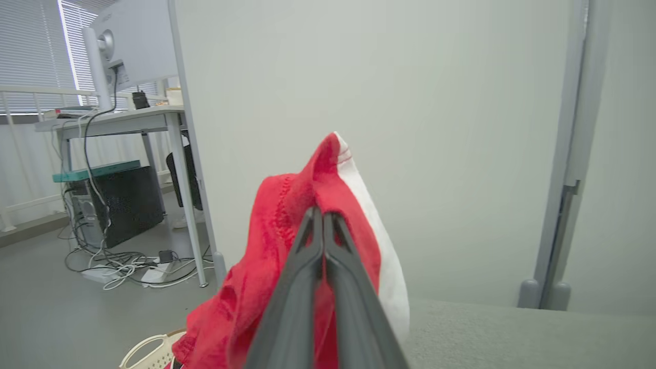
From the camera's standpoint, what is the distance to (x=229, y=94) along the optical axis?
0.716 metres

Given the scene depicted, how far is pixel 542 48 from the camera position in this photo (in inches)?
20.28

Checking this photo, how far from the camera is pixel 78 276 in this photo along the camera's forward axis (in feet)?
4.118

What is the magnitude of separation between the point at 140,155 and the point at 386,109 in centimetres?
276.1

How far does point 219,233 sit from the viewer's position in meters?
0.865

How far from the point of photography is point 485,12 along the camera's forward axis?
52.6 centimetres

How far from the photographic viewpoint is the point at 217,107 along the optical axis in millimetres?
735

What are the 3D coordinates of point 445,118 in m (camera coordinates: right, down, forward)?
(0.282, -0.188, 0.605)

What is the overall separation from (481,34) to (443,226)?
1.512 feet

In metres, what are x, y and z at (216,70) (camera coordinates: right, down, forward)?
(-0.321, -0.358, 0.704)

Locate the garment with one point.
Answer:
[287,246]

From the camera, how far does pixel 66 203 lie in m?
1.358

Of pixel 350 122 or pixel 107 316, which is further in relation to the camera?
pixel 107 316

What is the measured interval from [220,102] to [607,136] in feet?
3.167

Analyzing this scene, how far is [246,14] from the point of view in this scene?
645 mm

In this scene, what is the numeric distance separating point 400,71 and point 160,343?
0.981m

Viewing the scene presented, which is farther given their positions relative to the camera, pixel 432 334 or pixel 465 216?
pixel 465 216
